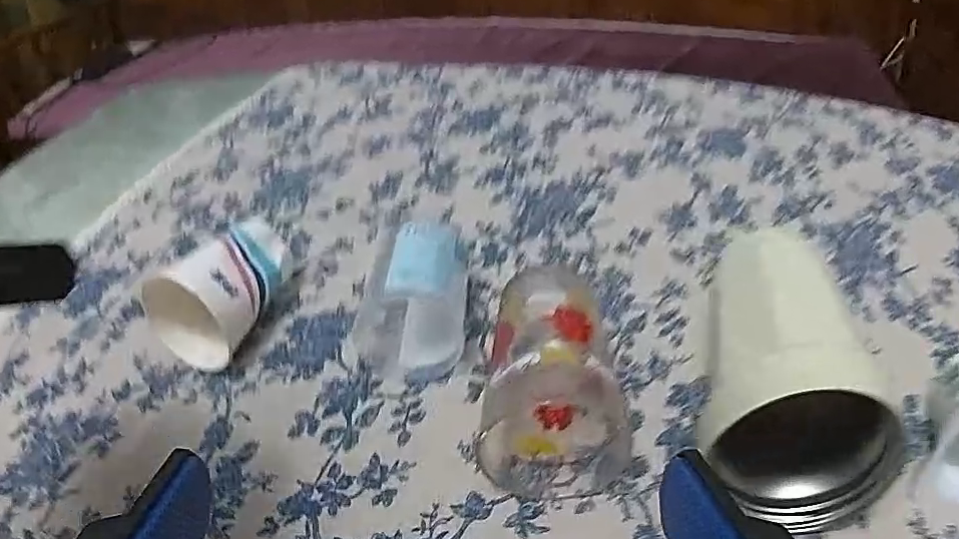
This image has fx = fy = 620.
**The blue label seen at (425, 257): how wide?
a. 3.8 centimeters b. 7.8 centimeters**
a

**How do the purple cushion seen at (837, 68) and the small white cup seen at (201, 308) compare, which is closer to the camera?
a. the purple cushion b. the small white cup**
b

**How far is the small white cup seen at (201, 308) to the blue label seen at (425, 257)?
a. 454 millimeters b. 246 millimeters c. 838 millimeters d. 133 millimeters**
d

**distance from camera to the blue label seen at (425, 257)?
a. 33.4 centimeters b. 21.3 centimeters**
a

